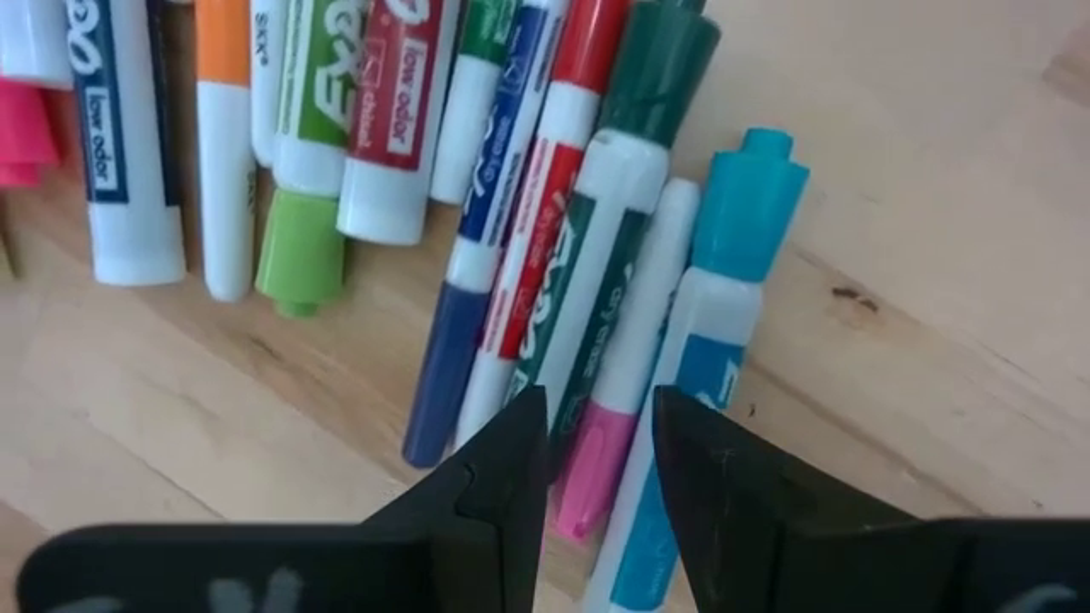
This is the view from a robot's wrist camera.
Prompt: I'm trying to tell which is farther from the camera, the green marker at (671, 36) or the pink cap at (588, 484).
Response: the pink cap

